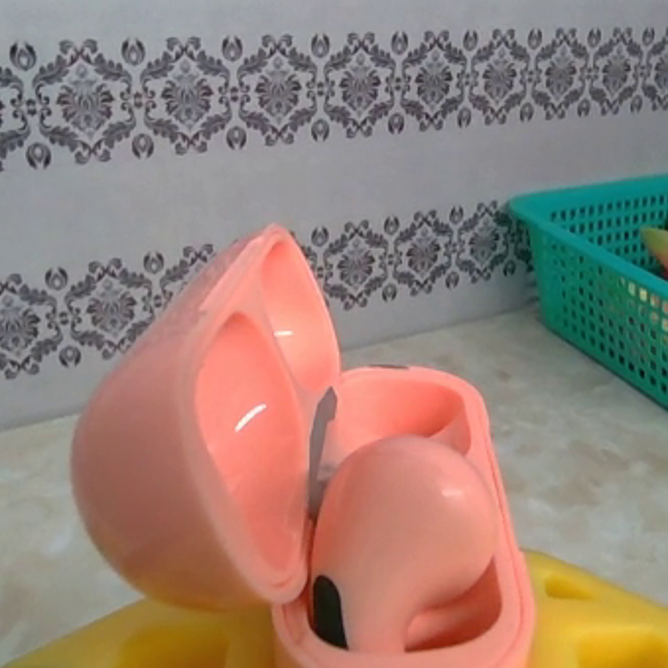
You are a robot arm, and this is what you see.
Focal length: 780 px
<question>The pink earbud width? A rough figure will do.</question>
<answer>14 mm.</answer>
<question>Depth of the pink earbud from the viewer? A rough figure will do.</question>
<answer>60 mm.</answer>
